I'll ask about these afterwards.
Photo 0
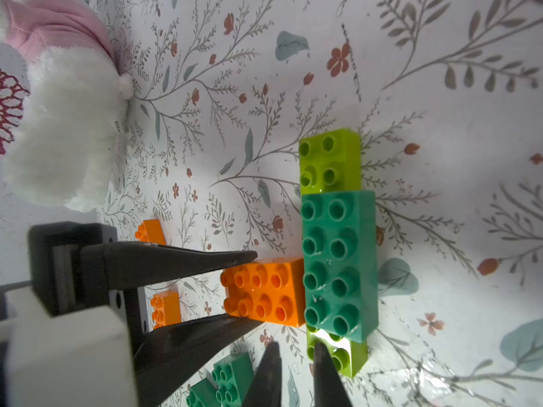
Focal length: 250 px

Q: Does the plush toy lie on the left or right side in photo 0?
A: left
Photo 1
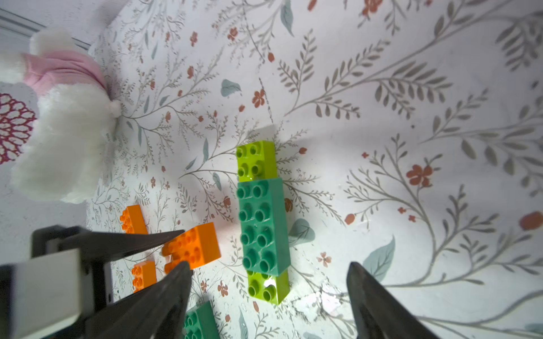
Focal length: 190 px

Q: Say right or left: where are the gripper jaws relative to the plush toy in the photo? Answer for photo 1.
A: right
